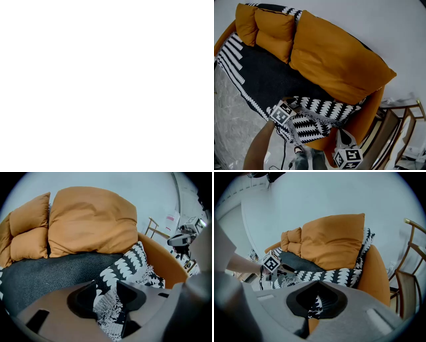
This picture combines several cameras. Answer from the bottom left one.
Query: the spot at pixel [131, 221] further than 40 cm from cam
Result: No.
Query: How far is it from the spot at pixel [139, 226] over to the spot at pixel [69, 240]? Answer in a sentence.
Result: Between the spot at pixel [139, 226] and the spot at pixel [69, 240], the distance is 76.4 cm.
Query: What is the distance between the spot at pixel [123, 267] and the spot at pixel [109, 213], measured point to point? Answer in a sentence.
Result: The distance of the spot at pixel [123, 267] from the spot at pixel [109, 213] is about 23.6 cm.
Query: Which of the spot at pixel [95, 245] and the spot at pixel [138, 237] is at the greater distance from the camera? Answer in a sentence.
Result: Comparing how far the spot at pixel [95, 245] and the spot at pixel [138, 237] are from the camera, the farther is the spot at pixel [138, 237].
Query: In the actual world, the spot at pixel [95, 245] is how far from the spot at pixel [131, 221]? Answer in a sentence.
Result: A string stretched from the spot at pixel [95, 245] to the spot at pixel [131, 221] would measure 25.5 cm.
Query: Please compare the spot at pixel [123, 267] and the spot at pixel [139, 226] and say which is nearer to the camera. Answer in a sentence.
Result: Measured from the camera, the closer of the spot at pixel [123, 267] and the spot at pixel [139, 226] is the spot at pixel [123, 267].
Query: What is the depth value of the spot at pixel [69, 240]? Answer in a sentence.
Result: The spot at pixel [69, 240] lies at roughly 15.9 cm from the camera.
